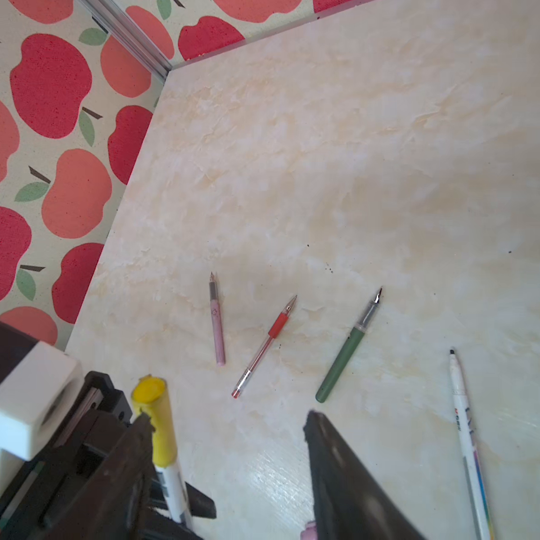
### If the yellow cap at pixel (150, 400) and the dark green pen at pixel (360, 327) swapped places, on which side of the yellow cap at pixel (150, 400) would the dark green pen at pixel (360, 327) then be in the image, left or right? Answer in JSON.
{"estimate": "left"}

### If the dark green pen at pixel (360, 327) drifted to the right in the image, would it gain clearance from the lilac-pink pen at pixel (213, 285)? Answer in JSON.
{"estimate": "yes"}

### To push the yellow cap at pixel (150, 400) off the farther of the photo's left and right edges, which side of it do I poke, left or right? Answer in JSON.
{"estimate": "left"}

